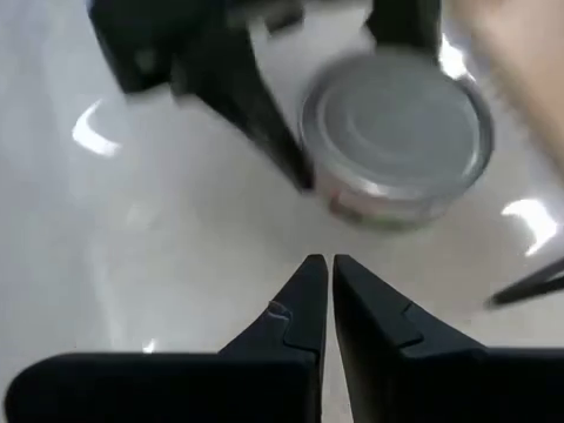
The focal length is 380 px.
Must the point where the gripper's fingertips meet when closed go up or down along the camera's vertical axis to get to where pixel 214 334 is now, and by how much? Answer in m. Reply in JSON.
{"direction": "down", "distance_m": 0.080}

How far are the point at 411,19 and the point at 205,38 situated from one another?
4.12 inches

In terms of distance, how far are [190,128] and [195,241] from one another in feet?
0.384

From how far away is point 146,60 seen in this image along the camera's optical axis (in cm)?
14.6

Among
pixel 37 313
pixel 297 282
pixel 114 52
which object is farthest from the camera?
pixel 37 313

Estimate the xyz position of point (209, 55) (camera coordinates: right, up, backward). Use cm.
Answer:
(-2.9, 6.2, -15.5)

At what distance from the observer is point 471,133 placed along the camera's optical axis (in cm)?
15.7

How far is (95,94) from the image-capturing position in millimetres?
380

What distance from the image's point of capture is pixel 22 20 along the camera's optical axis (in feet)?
1.321

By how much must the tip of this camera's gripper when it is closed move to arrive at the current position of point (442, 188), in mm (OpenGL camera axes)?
(46, 27, -37)

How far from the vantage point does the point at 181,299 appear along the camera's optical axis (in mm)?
316

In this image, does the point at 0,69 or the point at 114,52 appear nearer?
the point at 114,52

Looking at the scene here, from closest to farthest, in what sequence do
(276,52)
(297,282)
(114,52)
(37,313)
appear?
(297,282), (114,52), (37,313), (276,52)

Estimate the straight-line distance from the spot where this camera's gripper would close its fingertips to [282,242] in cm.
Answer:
24.1

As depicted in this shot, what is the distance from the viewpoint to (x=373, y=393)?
7.2 centimetres

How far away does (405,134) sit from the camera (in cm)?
15.7

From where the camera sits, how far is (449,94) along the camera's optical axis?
6.49 inches

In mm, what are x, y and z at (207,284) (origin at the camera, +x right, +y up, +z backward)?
(-62, -61, -324)

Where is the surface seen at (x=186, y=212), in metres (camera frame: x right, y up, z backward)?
(-0.085, -0.001, -0.346)

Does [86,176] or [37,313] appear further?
[86,176]

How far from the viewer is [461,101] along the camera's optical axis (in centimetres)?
16.3

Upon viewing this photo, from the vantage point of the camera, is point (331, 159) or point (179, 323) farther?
point (179, 323)

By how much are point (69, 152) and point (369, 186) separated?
12.12 inches

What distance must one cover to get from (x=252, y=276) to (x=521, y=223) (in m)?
0.297

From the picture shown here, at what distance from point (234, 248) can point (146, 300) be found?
0.082m

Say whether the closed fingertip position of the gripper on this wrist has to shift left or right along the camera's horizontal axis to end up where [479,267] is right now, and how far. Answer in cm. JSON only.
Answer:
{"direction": "right", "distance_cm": 18.2}

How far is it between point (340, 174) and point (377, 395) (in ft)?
0.295
